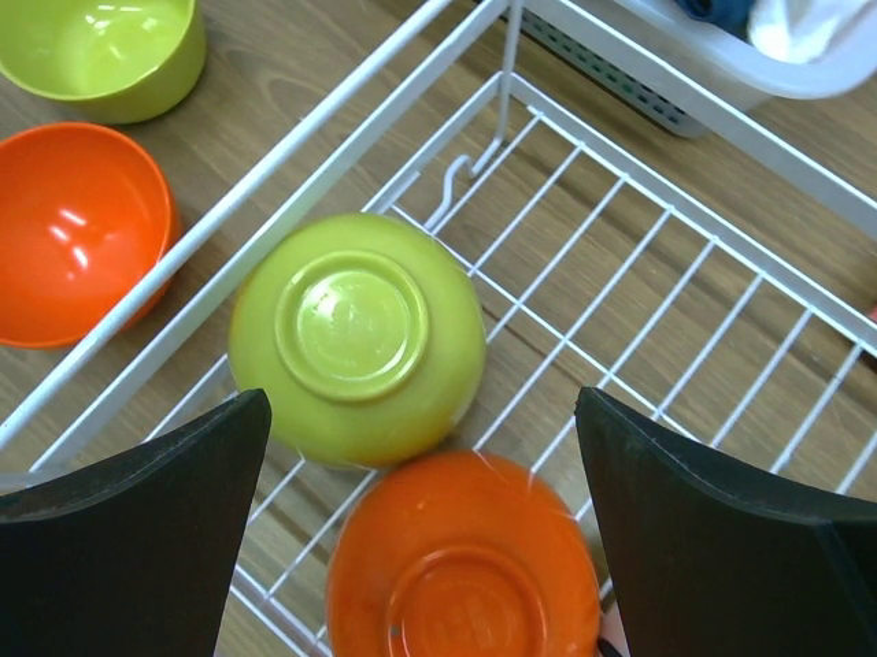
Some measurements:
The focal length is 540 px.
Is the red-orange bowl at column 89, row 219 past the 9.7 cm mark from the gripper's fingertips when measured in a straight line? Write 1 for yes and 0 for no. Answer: 1
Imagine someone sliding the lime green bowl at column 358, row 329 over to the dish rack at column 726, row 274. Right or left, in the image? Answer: Right.
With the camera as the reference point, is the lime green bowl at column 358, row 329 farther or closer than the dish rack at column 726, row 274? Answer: Closer.
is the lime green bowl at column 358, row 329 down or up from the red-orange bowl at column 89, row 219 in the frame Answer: Down.
